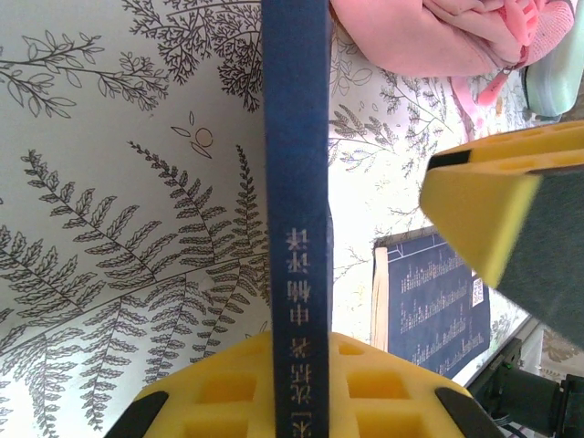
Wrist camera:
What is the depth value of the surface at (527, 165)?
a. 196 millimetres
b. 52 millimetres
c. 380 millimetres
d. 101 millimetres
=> d.
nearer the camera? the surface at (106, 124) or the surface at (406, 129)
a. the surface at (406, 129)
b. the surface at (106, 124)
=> b.
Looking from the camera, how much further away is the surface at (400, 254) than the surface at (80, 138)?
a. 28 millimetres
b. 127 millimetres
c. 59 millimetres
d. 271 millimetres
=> b.
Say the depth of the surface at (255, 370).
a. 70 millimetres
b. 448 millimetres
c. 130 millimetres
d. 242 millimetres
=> a.
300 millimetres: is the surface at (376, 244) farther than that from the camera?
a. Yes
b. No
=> b.
